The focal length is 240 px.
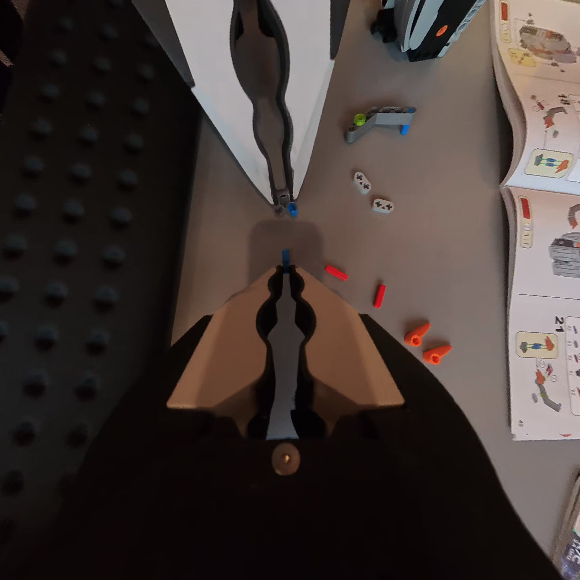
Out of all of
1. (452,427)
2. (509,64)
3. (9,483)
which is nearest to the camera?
(452,427)

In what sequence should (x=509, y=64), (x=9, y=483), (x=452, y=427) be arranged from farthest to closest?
(x=509, y=64) > (x=9, y=483) > (x=452, y=427)

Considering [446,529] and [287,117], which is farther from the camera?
[287,117]

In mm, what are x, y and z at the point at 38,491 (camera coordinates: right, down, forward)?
(-117, 93, 113)

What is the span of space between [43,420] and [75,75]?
0.182 metres

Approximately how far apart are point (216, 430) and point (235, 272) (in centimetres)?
11.0

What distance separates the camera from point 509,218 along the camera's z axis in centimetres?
18.2

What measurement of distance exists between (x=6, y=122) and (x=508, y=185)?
0.323 meters

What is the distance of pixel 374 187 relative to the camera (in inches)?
6.93

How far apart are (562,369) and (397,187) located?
0.181m

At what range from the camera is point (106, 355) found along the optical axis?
0.123 metres

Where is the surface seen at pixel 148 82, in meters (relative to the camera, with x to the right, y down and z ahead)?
(-0.081, -0.119, 0.140)

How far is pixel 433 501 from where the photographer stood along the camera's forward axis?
4.4 cm

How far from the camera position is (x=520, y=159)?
17.6 cm

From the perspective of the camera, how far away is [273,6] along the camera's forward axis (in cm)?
9.4

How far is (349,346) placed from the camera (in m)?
0.082

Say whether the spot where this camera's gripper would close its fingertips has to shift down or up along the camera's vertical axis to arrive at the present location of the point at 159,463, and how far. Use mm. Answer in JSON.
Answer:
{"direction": "down", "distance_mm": 49}

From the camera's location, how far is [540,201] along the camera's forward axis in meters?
0.184

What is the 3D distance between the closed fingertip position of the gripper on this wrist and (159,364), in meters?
0.094

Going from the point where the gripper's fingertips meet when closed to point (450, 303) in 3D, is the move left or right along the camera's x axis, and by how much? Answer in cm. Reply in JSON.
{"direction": "right", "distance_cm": 11.6}

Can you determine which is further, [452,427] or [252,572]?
[452,427]

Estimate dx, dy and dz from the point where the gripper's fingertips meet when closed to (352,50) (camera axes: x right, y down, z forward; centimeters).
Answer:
(4.9, -16.9, 3.1)

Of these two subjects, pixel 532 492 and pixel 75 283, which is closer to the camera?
pixel 75 283

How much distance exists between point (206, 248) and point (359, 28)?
207mm

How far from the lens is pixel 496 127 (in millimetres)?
195

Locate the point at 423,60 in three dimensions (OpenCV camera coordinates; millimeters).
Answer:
(105, -181, 192)

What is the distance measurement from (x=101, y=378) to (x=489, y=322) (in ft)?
0.807
